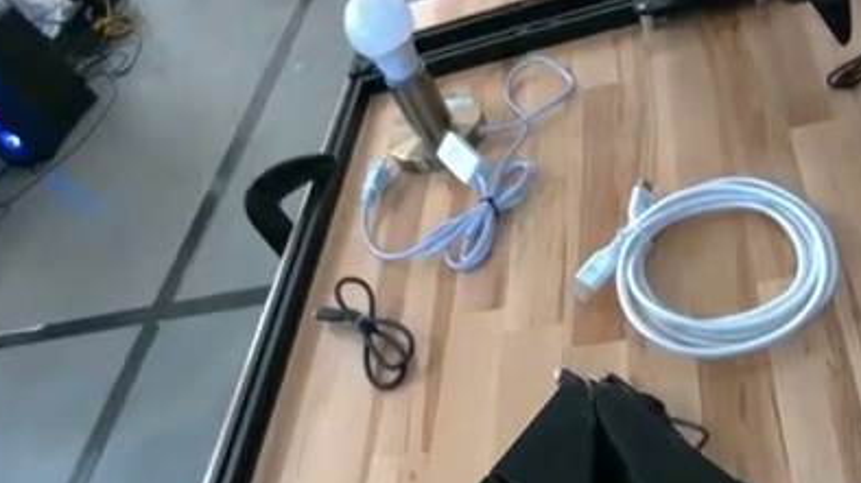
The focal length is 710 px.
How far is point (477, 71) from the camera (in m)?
0.747
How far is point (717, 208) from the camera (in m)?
0.510
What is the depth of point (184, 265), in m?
2.360
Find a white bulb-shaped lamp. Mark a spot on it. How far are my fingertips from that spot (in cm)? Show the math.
Where the fingertips would meet: at (597, 434), depth ≈ 11.0 cm
White bulb-shaped lamp: at (379, 20), depth ≈ 58.9 cm
Ahead = object depth − fingertip depth = 58.9 − 11.0 = 47.9 cm
Right of the fingertips ≈ -13.7 cm
Down from the fingertips ≈ -26.1 cm
Total distance = √(ahead² + right² + down²) = √(47.9² + (-13.7)² + (-26.1)²) = 56.2 cm
